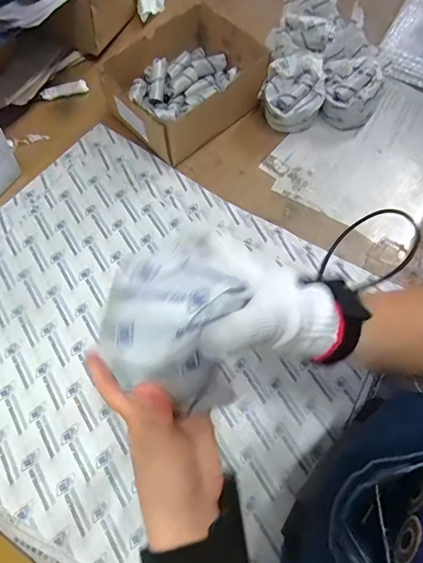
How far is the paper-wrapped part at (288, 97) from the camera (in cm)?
60.5
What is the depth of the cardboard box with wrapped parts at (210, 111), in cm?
61.1
